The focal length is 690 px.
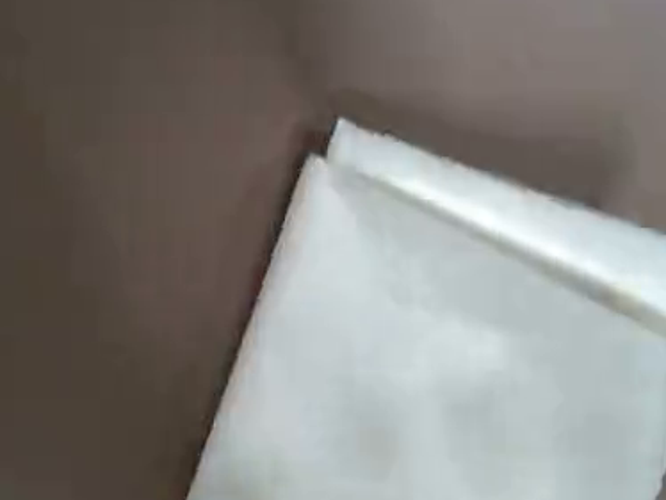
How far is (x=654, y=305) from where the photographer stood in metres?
0.258

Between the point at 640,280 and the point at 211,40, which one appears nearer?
the point at 211,40

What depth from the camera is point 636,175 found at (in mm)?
332

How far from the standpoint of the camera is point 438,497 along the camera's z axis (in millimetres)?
257

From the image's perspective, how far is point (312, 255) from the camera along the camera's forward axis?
0.240 metres

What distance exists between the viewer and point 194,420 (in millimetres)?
256

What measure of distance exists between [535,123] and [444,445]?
138 millimetres

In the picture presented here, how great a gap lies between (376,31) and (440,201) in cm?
6.4

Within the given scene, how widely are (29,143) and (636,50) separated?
0.250m

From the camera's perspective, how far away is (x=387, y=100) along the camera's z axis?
259mm

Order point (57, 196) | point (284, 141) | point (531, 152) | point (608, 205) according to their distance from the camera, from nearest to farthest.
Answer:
point (57, 196) < point (284, 141) < point (531, 152) < point (608, 205)

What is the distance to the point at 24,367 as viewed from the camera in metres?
0.222

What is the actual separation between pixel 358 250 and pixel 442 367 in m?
0.053

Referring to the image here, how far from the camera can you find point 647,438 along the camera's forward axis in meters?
0.255

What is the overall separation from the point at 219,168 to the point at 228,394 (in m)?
0.081

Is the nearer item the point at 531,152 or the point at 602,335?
the point at 602,335

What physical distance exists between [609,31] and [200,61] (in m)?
0.177

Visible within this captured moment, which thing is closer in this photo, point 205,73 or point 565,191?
point 205,73

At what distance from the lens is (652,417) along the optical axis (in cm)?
25.5

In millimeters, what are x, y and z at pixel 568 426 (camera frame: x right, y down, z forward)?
(87, 65, 254)

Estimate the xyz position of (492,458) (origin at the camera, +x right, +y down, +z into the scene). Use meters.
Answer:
(0.060, 0.078, 0.255)

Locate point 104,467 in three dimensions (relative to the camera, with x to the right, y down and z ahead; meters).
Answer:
(-0.084, 0.080, 0.244)

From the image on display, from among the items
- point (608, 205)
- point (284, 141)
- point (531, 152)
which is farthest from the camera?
point (608, 205)
